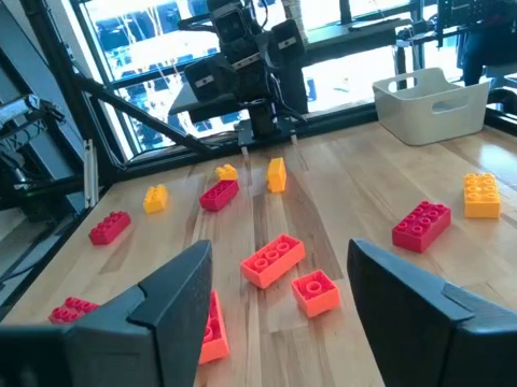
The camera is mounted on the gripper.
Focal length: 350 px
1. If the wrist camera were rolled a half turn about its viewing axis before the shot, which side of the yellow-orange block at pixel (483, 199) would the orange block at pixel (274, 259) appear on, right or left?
right
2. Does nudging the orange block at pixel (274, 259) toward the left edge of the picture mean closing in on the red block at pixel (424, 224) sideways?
no
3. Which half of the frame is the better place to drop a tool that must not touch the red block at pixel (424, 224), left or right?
left
